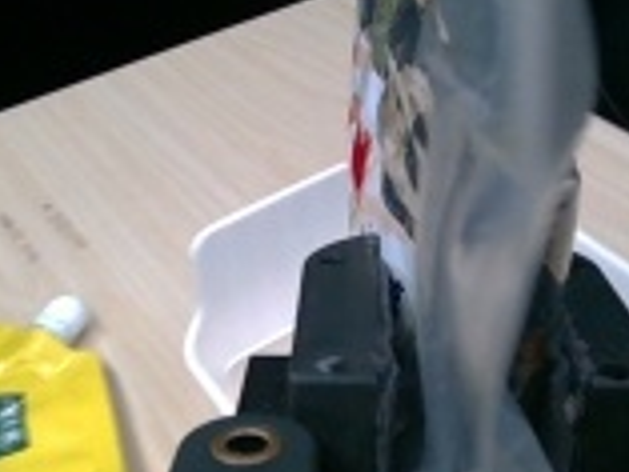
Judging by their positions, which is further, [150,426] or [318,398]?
[150,426]

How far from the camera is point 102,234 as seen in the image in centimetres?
49.4

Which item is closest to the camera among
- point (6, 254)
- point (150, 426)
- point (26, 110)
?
point (150, 426)

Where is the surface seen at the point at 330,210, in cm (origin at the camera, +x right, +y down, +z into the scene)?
(0.7, -1.1, 37.9)

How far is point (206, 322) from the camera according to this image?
1.190ft

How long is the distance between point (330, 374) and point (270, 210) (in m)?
0.28

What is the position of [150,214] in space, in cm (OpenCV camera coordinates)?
(-9.3, -1.3, 50.4)

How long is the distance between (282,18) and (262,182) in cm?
21.2

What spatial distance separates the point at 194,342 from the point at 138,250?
0.14 metres

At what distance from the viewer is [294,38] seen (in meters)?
0.66

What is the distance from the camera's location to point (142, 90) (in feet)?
2.00

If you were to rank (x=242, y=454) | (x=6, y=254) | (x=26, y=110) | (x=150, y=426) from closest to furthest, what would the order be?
(x=242, y=454)
(x=150, y=426)
(x=6, y=254)
(x=26, y=110)

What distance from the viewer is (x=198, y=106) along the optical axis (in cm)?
59.1

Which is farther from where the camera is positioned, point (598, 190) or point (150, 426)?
point (598, 190)

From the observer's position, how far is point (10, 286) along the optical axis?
466 millimetres

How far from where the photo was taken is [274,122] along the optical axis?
1.868 feet

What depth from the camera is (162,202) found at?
51.2 centimetres

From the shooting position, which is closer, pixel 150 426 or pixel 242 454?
pixel 242 454

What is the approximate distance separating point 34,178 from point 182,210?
0.10m

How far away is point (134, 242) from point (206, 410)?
13.0 cm

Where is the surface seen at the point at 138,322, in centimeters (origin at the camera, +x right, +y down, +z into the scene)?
(-8.8, 4.3, 43.9)

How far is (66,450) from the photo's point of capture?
0.36m

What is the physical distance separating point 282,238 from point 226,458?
30.1cm
